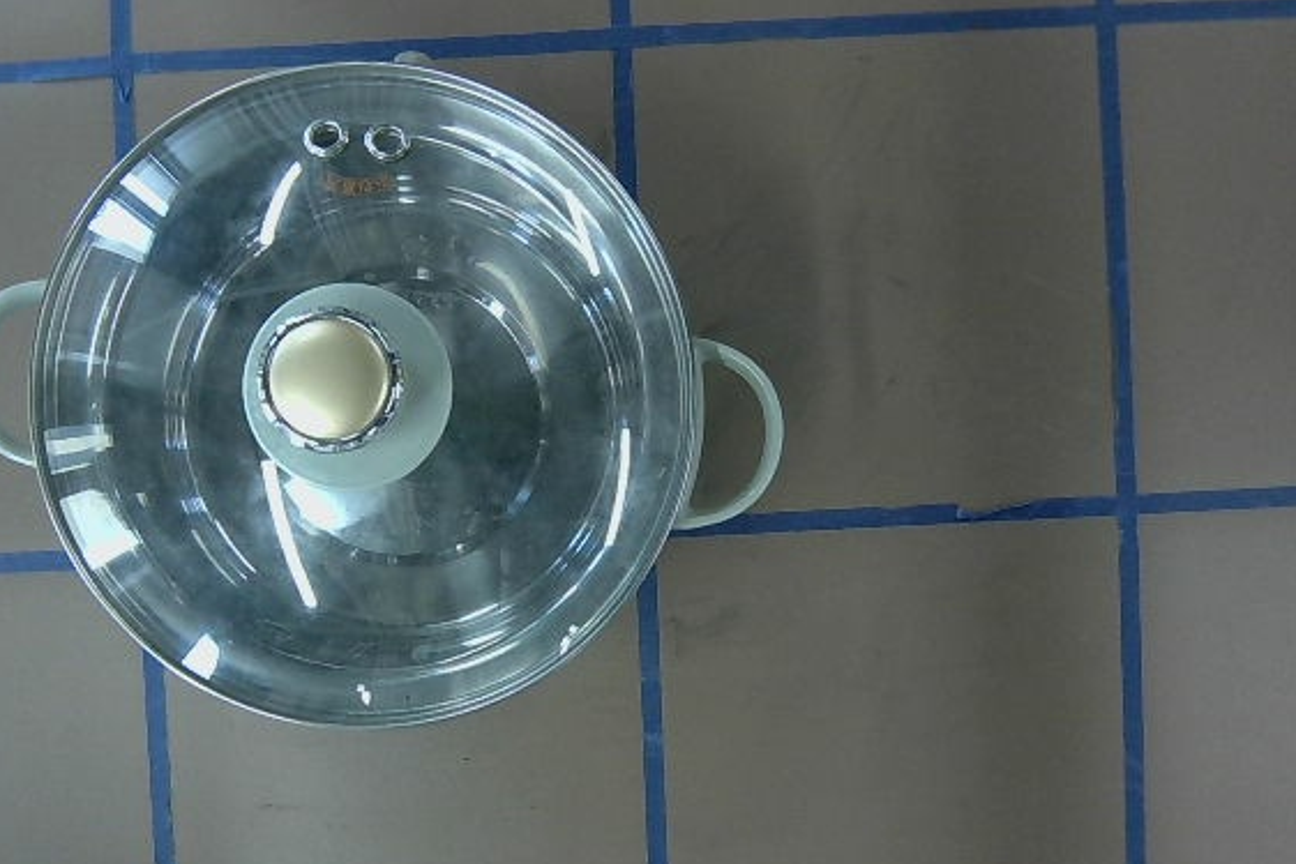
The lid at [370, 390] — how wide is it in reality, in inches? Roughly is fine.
10

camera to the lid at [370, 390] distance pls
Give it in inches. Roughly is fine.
13

